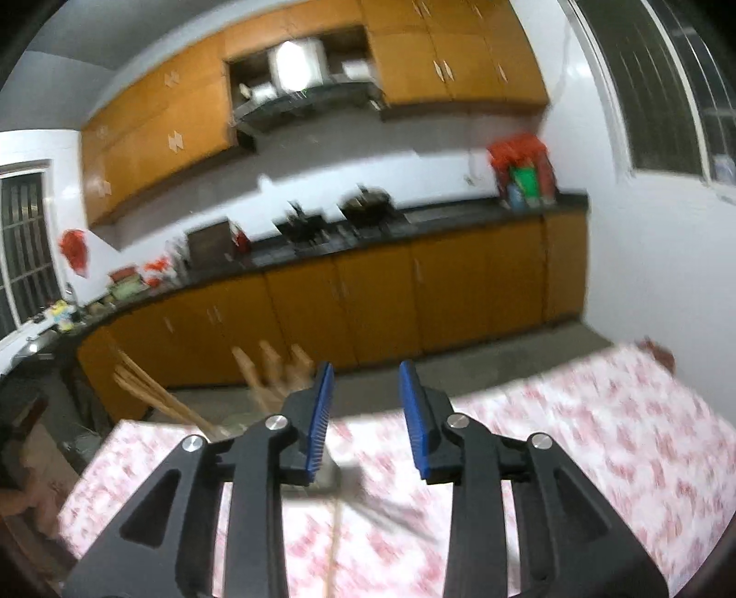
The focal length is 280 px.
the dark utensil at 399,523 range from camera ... 0.8 feet
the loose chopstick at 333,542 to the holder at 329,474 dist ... 0.3 feet
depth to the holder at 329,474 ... 1.0 feet
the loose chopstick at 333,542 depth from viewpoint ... 0.8 feet
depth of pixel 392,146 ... 5.6 feet
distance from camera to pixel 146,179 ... 4.5 feet
